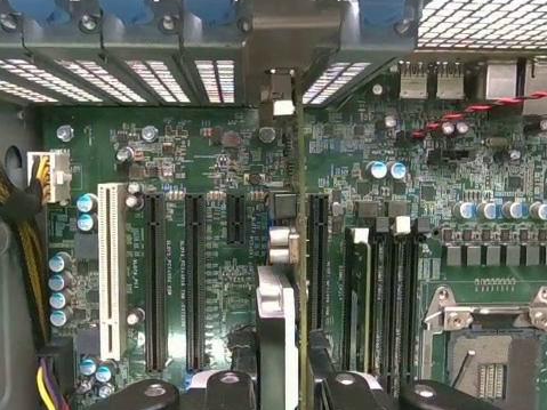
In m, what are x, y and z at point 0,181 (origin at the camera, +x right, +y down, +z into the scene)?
(-0.096, -0.008, 0.153)

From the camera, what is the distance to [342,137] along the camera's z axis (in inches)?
8.99

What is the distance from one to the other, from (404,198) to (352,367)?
0.298 ft

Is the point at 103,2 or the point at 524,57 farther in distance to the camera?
the point at 524,57

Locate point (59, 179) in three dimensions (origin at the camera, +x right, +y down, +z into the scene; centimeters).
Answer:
(-9.7, -1.1, 20.0)

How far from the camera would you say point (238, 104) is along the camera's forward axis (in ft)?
0.70

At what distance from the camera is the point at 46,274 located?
216mm

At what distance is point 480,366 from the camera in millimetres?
241

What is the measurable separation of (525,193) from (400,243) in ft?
0.24

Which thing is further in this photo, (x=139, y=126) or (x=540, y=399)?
(x=540, y=399)

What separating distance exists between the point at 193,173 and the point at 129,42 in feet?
0.37

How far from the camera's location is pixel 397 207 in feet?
0.76

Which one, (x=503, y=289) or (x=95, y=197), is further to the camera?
(x=503, y=289)

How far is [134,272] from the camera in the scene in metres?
0.22

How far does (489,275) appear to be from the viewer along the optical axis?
23.9cm

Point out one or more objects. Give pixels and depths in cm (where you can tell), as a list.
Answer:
- gpu (276, 314)
- motherboard (198, 147): 22.3 cm

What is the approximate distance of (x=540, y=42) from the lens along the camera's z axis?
18.5cm
